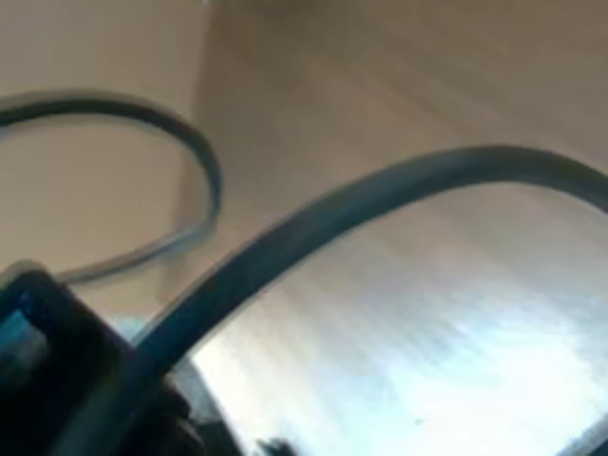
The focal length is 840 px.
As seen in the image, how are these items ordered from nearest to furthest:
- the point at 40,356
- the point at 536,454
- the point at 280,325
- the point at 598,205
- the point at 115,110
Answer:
1. the point at 40,356
2. the point at 598,205
3. the point at 536,454
4. the point at 280,325
5. the point at 115,110

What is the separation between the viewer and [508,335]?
48.2 centimetres

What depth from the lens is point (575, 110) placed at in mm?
441

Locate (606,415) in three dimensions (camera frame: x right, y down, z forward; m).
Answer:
(0.153, 0.095, 0.415)

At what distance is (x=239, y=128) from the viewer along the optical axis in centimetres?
84.0

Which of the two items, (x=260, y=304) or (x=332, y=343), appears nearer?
(x=332, y=343)

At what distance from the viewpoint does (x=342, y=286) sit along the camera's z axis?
0.652 meters

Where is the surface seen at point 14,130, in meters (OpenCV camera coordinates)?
(-0.303, -0.101, 0.896)

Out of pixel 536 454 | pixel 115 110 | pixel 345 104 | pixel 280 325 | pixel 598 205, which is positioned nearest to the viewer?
pixel 598 205

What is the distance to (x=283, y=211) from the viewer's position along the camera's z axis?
745 millimetres

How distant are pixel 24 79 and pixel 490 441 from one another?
0.626 m

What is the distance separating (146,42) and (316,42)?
0.904ft

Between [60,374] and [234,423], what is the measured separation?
0.654m

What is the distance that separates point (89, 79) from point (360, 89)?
383mm

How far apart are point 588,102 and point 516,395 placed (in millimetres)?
168

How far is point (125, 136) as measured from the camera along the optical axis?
3.079 ft

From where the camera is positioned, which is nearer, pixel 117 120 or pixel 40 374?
pixel 40 374

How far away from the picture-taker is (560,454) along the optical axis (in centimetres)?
44.1

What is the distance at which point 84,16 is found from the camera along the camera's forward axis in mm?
877

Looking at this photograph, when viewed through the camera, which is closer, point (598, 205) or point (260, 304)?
point (598, 205)

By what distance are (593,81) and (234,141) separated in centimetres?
47.6

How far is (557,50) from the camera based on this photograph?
45.4 cm

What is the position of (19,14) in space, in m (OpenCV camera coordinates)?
(-0.283, -0.213, 0.856)
